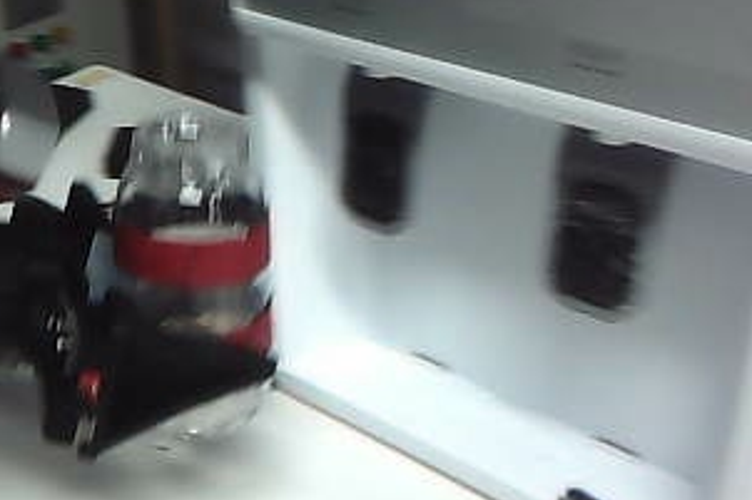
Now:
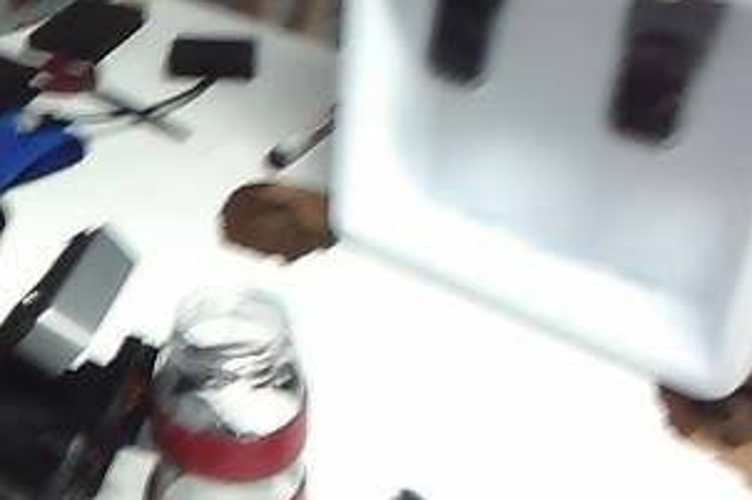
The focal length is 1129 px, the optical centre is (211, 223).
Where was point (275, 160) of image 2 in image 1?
hidden
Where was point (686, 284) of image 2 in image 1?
[668, 459]
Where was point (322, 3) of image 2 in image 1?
hidden
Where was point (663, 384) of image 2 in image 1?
out of view
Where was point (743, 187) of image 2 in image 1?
[721, 360]
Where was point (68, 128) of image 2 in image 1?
out of view
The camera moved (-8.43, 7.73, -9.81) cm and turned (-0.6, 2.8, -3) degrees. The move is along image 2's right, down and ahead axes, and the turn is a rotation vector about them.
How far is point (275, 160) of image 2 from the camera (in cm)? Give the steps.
Same point in image 1: hidden, so can't triangulate
Estimated depth ≈ 80.6 cm
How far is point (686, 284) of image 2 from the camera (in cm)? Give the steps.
Same point in image 1: (668, 459)
Lens distortion: small
Without the rotation = (668, 459) rotated by (0.6, -2.8, 3) degrees = (592, 464)
Shift in y = 464 - 284 = 180 px
Pixels from centre = 464 - 223 = 241 px
Depth = (focal length * move down - pixels from centre * move ahead) / shift = (1129 * 7.73 - 241 * (-9.81)) / 180 = (8727.17 - (-2364.21)) / 180 = 11091.38 / 180 = 61.6 cm
